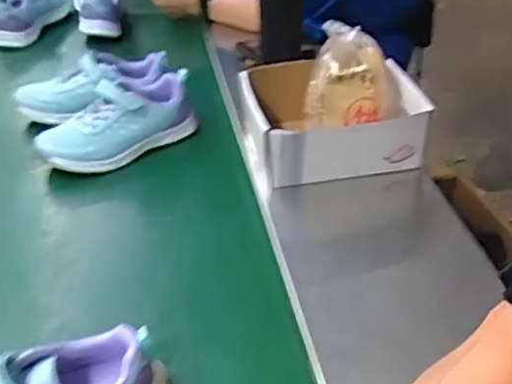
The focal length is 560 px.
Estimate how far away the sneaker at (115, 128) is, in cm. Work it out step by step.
Opposite edges: (36, 150), (184, 83)
Real span across the view ≈ 24.0 cm
Span in the image = √((184 - 36)² + (150 - 83)²) = 162 px
Distance = focal length × real span / span in the image = 560 × 24.0 / 162 = 83.0 cm
